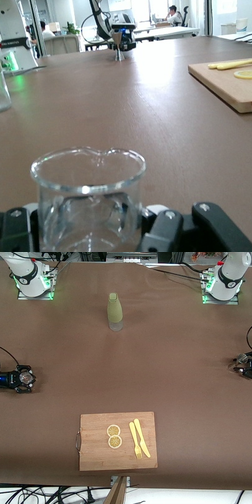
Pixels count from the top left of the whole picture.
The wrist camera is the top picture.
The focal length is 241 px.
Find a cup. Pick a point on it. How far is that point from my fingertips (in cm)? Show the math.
Where the fingertips would meet: at (100, 191), depth: about 16.4 cm
Cup: at (88, 193), depth: about 11.6 cm
Forward = object depth - fingertip depth = 11.6 - 16.4 = -4.8 cm
Right of the fingertips: about -0.3 cm
Down from the fingertips: about -1.7 cm
Straight-line distance = sqrt(forward^2 + right^2 + down^2) = sqrt((-4.8)^2 + (-0.3)^2 + (-1.7)^2) = 5.1 cm
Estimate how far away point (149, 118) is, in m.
0.376
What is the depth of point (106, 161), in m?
0.157
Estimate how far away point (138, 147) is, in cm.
29.2
